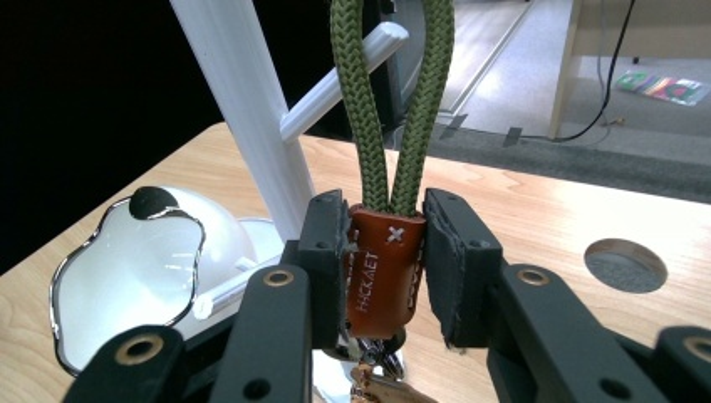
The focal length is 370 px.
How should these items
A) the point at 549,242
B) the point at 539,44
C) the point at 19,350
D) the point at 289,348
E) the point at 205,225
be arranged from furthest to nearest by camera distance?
the point at 539,44 → the point at 19,350 → the point at 549,242 → the point at 205,225 → the point at 289,348

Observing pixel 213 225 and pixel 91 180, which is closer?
pixel 213 225

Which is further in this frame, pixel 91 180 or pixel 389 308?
pixel 91 180

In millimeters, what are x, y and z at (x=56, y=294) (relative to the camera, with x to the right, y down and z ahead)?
(-200, 63, 243)

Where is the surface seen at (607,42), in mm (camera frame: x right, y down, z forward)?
(722, -451, 1031)

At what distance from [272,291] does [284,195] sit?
0.067m

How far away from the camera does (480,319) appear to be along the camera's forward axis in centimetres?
7.6

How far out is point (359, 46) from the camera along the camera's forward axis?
0.264 ft

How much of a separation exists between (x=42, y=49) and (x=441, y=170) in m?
0.676

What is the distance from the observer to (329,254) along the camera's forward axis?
7.2cm

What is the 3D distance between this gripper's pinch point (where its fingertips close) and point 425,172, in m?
0.282

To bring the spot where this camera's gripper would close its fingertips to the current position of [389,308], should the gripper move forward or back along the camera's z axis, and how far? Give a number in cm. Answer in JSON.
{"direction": "back", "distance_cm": 1.7}

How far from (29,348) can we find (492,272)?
413 mm

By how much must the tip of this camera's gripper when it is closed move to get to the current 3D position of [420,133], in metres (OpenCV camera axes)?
(0.007, -0.023, -0.026)

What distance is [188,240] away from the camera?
0.915 feet

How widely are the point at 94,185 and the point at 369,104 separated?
31.98 inches

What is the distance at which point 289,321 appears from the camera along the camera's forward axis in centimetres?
5.8

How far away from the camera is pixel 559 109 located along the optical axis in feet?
4.147

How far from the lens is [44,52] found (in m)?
0.599

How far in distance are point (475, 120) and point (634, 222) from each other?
1.338 m

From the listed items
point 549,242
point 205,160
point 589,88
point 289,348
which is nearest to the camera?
point 289,348

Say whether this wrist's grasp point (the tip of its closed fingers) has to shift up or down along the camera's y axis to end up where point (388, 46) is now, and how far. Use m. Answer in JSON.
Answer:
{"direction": "up", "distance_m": 0.042}

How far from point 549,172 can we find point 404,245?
1.312 m

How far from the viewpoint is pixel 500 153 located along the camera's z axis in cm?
135.0

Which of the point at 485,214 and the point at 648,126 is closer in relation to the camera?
the point at 485,214

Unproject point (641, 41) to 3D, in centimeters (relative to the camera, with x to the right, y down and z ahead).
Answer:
(78.4, -43.7, 98.9)

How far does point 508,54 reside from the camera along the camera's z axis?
192.7cm
